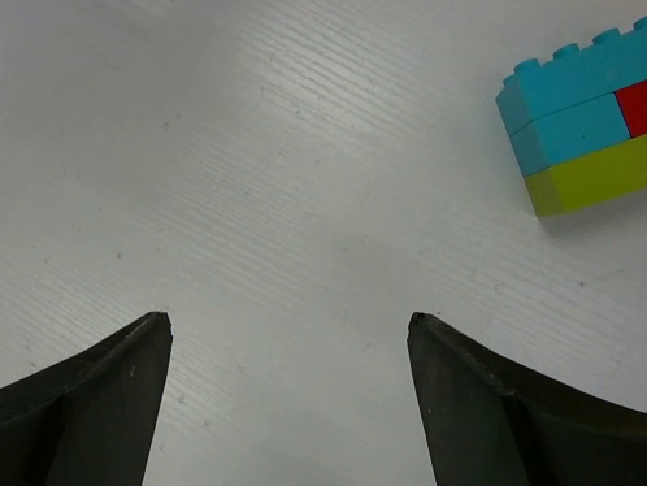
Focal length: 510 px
Operator: Is the spot at column 450, row 477 farther from the camera than the spot at column 76, row 267, or is it the other way around?
Robot: The spot at column 76, row 267.
Operator: Depth of the spot at column 460, row 40 from the viewer, in cm? Round it.
Robot: 24 centimetres.
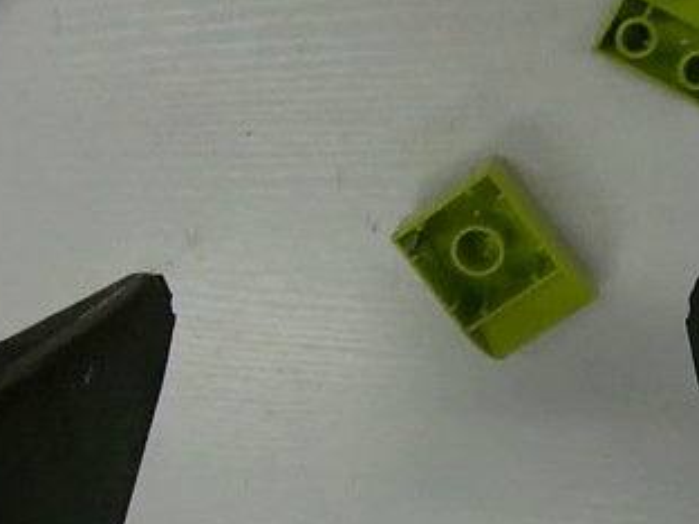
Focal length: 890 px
Operator: Is the spot at column 104, row 350 farther from the camera than the spot at column 334, row 377, or is it the other way around?
Robot: The spot at column 334, row 377.
Operator: Depth of the spot at column 229, row 135 from the viewer, in cm? Round it.
Robot: 25 centimetres.
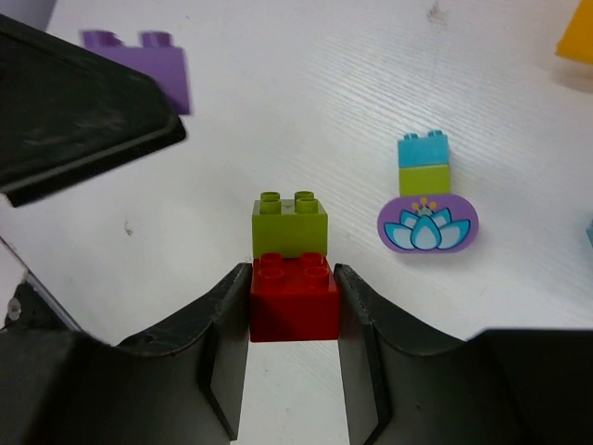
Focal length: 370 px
Operator: Is the spot at column 29, row 23 farther from the camera than the spot at column 232, row 86, or is it the other way around?
Robot: The spot at column 29, row 23.
Operator: Depth of the spot at column 386, row 78 from the viewer, in cm? Round it.
Robot: 28 centimetres.
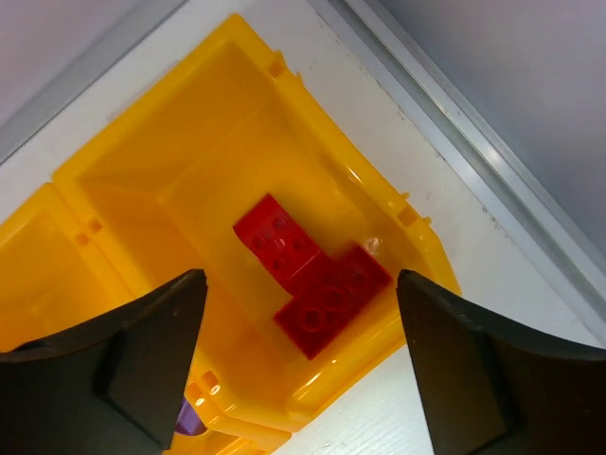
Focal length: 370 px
Operator: Is the spot at column 498, row 162 farther from the camera than the spot at column 220, row 352, or is it the other way around?
Robot: The spot at column 498, row 162.
Operator: Depth of the spot at column 595, row 137 from the viewer, in cm? Round it.
Robot: 18 centimetres.
